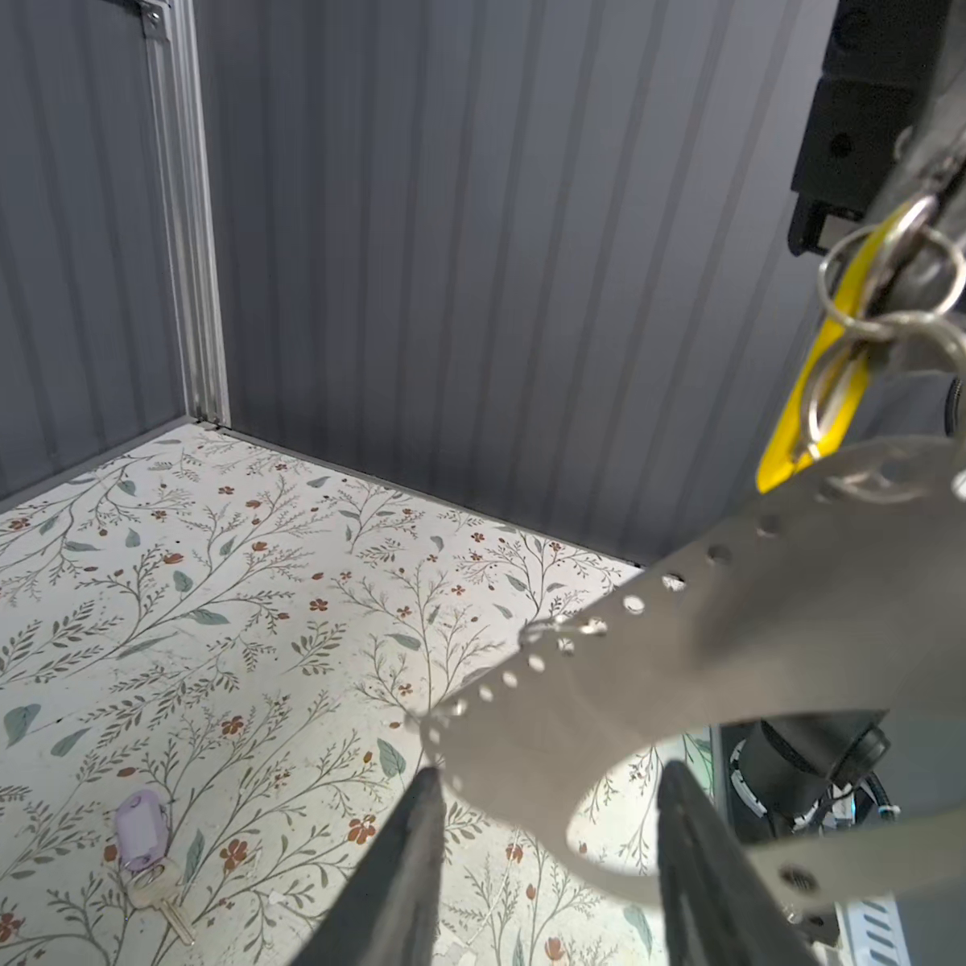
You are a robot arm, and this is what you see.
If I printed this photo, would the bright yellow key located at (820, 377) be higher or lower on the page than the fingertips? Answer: higher
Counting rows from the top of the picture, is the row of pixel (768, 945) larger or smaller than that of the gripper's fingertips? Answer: larger
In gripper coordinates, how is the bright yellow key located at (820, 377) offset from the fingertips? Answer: 1.7 inches to the right, 2.5 inches up, 0.8 inches forward
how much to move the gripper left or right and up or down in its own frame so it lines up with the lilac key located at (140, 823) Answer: 10.0 inches to the left, 9.5 inches down
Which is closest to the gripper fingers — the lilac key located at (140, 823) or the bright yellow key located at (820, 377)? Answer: bright yellow key
